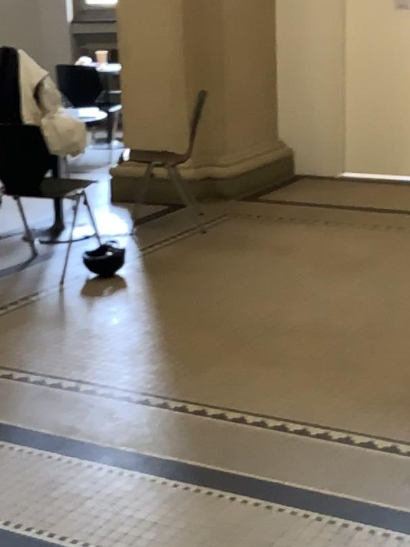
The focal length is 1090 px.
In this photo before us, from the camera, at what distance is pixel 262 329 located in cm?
473

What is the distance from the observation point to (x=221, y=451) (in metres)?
3.57

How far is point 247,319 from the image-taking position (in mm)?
4863

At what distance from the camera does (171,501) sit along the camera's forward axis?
3.23m

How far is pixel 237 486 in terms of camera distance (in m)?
3.31
